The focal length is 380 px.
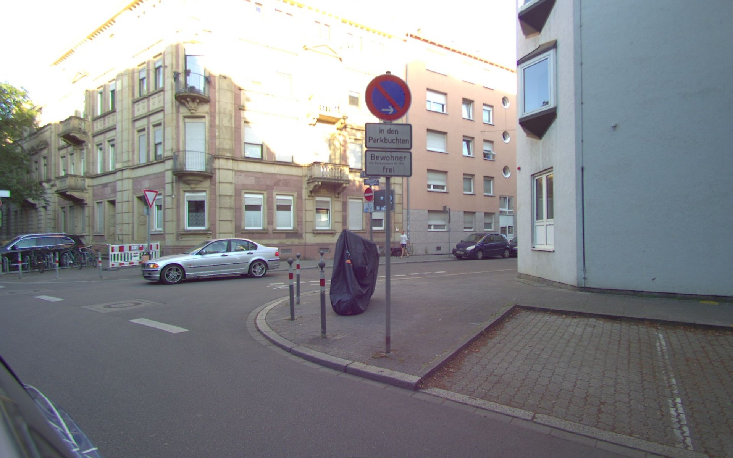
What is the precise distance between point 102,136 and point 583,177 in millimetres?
26102

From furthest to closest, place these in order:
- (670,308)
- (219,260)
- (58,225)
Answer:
(58,225), (219,260), (670,308)

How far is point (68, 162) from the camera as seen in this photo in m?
26.6

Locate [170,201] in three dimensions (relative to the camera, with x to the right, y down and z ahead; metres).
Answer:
(-9.26, -1.25, 18.49)

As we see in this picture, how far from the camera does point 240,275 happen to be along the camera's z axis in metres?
12.9

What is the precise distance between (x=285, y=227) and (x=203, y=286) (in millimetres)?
9474

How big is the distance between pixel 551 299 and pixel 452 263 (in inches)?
540

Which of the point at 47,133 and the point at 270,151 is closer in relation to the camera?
the point at 270,151

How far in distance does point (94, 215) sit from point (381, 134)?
1015 inches

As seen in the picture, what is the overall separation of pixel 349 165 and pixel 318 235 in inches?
184

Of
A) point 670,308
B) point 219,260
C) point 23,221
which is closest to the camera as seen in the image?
point 670,308

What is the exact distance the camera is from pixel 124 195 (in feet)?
70.0

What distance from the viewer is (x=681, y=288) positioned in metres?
7.56

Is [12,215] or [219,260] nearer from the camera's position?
[219,260]

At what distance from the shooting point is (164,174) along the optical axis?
1905 cm

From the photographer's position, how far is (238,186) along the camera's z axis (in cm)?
1919

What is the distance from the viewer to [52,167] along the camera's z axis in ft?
92.2

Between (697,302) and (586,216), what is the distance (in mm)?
2466

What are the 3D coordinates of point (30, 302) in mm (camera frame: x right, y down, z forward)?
(-7490, 1650, 8637)

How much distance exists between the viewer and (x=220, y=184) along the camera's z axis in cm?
1857

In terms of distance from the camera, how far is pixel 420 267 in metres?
18.1

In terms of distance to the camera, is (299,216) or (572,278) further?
(299,216)

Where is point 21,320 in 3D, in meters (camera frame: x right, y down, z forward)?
(-6.04, 1.60, 6.77)
